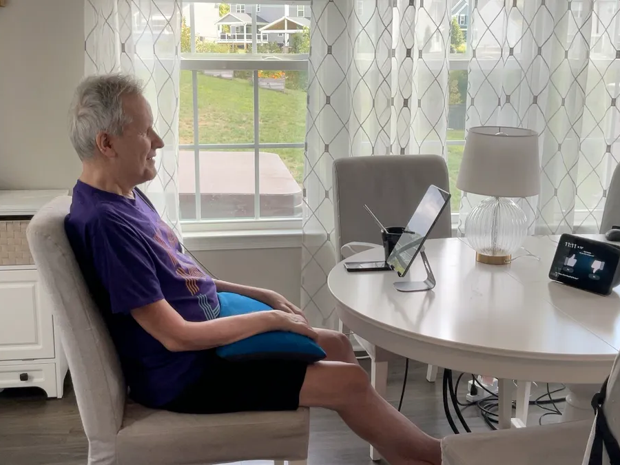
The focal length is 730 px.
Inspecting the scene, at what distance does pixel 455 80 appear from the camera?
3372 mm

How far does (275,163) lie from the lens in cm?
341

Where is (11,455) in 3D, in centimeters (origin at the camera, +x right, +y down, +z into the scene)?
(-104, 78, 255)

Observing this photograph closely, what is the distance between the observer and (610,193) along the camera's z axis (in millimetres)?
2932

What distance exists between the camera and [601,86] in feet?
10.7

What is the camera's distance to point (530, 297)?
6.40 ft

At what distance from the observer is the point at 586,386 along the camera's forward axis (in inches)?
85.2

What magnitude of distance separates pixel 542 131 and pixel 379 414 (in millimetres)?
1875

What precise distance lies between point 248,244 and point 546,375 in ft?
6.23

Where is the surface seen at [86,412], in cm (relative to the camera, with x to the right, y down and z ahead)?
(-53, 43, 172)

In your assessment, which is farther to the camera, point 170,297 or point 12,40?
point 12,40

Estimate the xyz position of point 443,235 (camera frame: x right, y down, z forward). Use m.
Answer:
(0.52, 0.01, 2.86)

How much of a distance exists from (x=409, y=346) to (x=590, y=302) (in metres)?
0.53

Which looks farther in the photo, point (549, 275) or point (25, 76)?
point (25, 76)

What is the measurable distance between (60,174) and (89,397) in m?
1.68

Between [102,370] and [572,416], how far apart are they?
1.43 m

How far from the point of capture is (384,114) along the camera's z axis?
10.3 ft

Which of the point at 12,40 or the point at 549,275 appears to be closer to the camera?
the point at 549,275

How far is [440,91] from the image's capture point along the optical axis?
316cm

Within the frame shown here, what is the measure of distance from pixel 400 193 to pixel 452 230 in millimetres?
725

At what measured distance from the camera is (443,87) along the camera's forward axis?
3162mm
